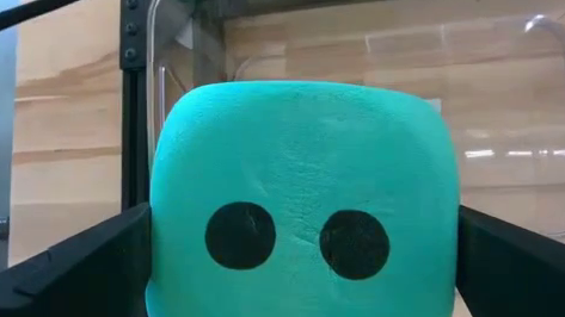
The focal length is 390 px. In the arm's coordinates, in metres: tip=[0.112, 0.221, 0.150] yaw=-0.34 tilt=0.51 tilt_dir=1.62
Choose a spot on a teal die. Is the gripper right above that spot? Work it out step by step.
Teal die: at (302, 230)
Going straight down, the gripper lands at: (299, 216)
Offset right in the picture ~ 0.004 m
Offset up in the picture ~ -0.002 m
Picture right, in the arm's axes = (cos(yaw), sin(yaw)) = (cos(-0.34), sin(-0.34)) = (0.943, -0.333)
Picture up, in the arm's axes = (-sin(yaw), cos(yaw)) = (0.333, 0.943)
Move = offset right * picture right + offset up * picture up = 0.004 * (0.943, -0.333) + (-0.002) * (0.333, 0.943) = (0.003, -0.003) m
Target = tip + move = (0.112, 0.221) + (0.003, -0.003) = (0.115, 0.218) m
Length of the move = sqrt(0.003**2 + (-0.003)**2) = 0.004 m
Lined up (within 0.02 m)? 0.004 < 0.02, so yes
